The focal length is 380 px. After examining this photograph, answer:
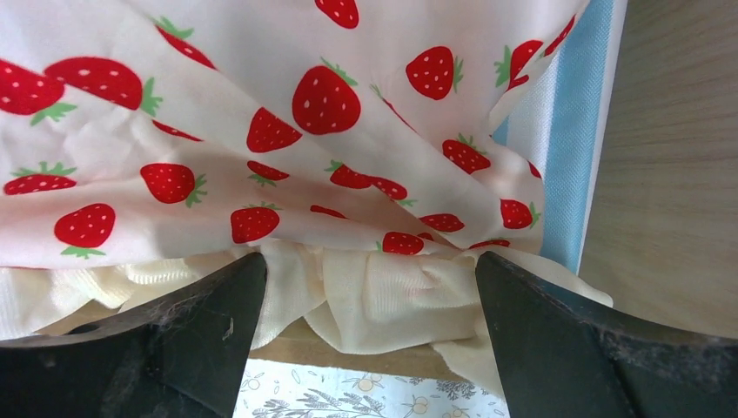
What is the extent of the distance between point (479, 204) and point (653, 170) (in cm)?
10.4

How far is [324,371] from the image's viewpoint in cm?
29.7

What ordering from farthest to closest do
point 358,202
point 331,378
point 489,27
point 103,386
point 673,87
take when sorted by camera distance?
point 331,378, point 673,87, point 358,202, point 489,27, point 103,386

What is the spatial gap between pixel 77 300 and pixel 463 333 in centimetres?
15.7

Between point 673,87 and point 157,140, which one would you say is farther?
point 673,87

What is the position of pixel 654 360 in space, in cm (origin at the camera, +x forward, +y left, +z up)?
(5.4, -4.1, -2.1)

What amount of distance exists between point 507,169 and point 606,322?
2.87 inches

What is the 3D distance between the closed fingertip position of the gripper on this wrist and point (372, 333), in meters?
0.03

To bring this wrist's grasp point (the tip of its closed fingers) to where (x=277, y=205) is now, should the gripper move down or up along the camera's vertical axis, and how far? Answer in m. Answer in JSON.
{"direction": "up", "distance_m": 0.021}

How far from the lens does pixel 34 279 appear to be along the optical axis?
0.14 meters

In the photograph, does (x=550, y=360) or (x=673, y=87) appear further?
(x=673, y=87)

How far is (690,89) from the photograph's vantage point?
0.512 ft

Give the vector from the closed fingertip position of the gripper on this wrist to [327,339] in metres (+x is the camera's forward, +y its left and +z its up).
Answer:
(0.007, 0.018, -0.034)

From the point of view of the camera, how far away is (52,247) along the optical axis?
0.13 meters

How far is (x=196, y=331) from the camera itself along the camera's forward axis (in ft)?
0.30

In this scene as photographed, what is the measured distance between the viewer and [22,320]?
0.472ft

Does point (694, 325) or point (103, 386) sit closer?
point (103, 386)

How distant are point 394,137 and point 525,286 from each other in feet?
0.18

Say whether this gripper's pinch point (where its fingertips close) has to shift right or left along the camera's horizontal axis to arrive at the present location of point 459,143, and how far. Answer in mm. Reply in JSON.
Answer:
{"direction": "right", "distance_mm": 33}

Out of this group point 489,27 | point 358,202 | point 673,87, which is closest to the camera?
point 489,27

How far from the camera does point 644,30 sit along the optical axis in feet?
0.62

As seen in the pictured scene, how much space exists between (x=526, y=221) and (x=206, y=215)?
0.12 meters

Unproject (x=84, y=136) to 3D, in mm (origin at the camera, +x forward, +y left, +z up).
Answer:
(125, 97, 26)

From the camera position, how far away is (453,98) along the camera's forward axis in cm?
13.2

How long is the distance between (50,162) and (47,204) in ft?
0.05

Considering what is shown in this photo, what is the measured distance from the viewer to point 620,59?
206 mm

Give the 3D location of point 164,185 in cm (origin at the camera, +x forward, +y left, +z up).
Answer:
(13.1, 7.3, 1.0)
